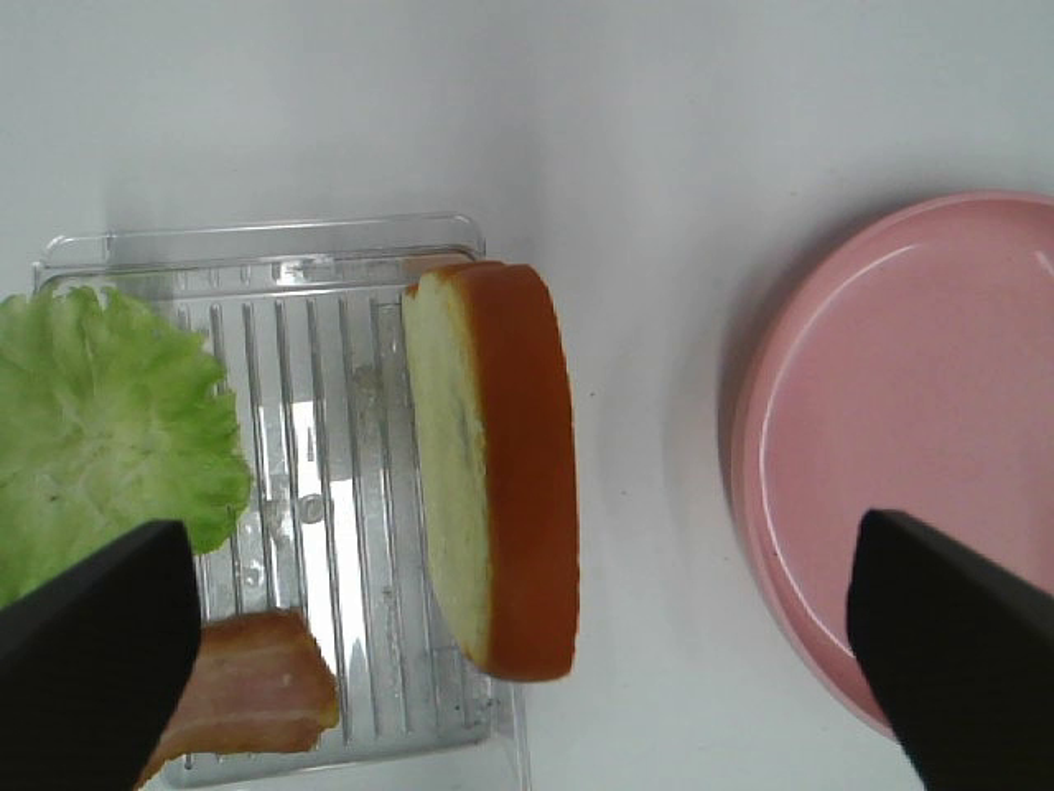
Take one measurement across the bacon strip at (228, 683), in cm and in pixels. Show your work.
Actual size ~ 4.6 cm
Endpoints: (216, 623), (242, 752)
Size in the image = sqrt((242 - 216)**2 + (752 - 623)**2) = 132 px
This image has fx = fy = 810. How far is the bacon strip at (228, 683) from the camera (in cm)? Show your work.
Distance from the camera = focal length * actual size / size in the image = 810 * 4.6 / 132 = 28.2 cm
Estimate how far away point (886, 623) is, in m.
0.111
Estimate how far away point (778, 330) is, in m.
0.295
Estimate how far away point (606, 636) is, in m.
0.309
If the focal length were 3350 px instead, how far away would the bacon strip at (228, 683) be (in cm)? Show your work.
Distance from the camera = focal length * actual size / size in the image = 3350 * 4.6 / 132 = 116.7 cm
